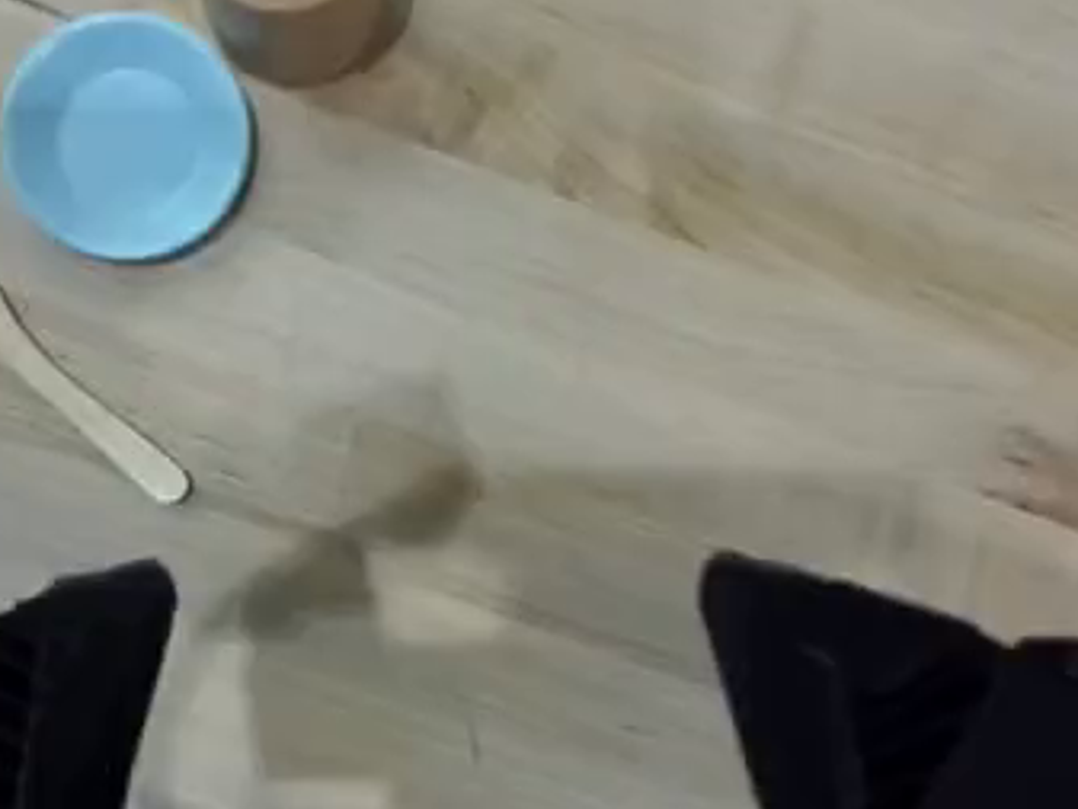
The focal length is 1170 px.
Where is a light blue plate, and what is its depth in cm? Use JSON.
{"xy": [126, 110], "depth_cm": 38.1}
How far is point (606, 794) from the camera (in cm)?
38.9
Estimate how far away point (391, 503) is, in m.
0.39
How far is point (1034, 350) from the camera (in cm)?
39.6
